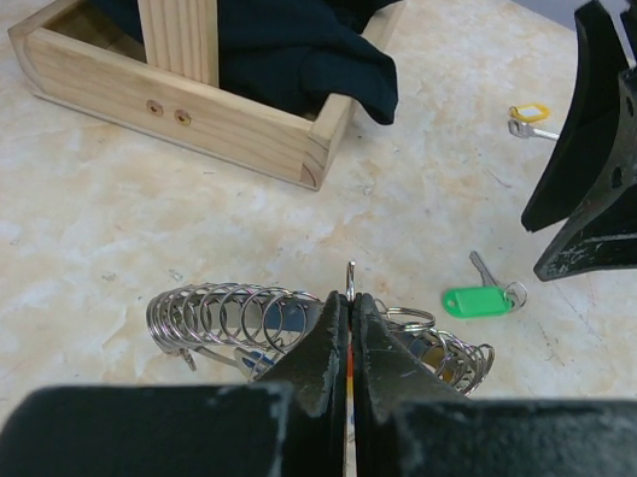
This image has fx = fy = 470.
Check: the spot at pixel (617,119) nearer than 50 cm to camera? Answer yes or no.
Yes.
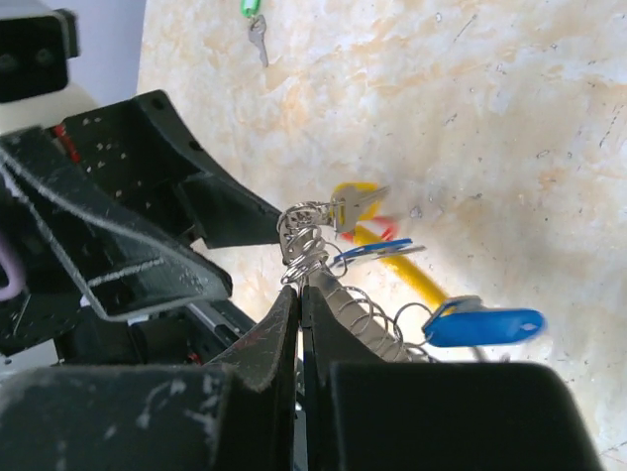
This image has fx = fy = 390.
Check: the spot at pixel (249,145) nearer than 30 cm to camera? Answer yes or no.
No.
